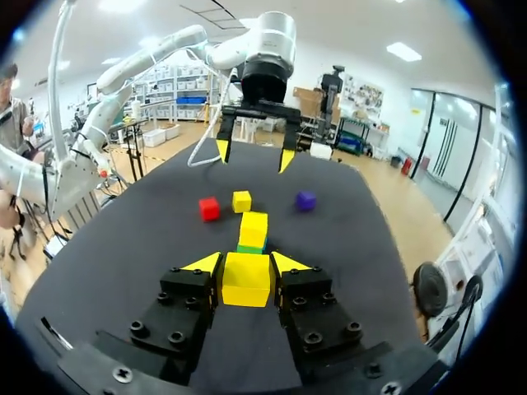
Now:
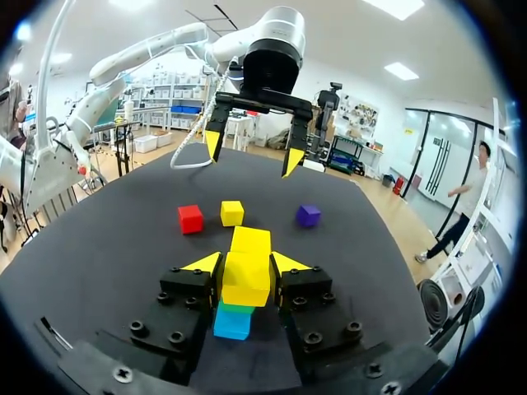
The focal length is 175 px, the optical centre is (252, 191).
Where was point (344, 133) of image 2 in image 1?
[350, 115]
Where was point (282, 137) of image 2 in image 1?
hidden
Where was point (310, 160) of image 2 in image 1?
[317, 143]
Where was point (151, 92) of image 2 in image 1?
[155, 87]
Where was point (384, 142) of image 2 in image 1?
[391, 123]
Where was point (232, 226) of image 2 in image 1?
[242, 213]
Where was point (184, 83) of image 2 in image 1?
[187, 75]
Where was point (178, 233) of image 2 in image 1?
[199, 221]
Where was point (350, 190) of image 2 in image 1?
[350, 178]
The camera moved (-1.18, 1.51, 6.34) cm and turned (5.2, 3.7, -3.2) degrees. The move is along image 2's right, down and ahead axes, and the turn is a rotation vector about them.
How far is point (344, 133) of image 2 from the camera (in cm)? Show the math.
Same point in image 1: (350, 115)
Lens distortion: too large to triangulate
Depth: about 379.4 cm
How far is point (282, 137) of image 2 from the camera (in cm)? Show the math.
Same point in image 1: hidden, so can't triangulate
Depth: about 395.7 cm
